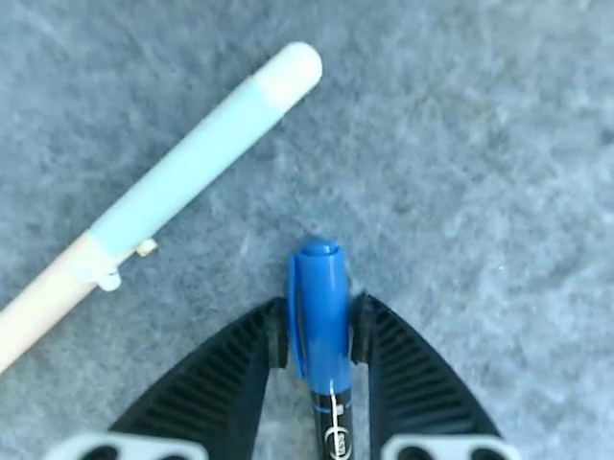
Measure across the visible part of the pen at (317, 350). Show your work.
Real size ≈ 1.5 cm
Opposite edges: (292, 351), (348, 349)
Apparent size = √((348 − 292)² + (351 − 349)²) = 56 px
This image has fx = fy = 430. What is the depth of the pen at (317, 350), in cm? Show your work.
Depth = focal length × real size ÷ apparent size = 430 × 1.5 ÷ 56 = 11.5 cm
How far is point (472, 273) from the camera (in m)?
0.12
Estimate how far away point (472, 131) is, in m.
0.11
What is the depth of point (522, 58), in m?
0.10
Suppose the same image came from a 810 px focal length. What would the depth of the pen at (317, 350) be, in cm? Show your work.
Depth = focal length × real size ÷ apparent size = 810 × 1.5 ÷ 56 = 21.7 cm
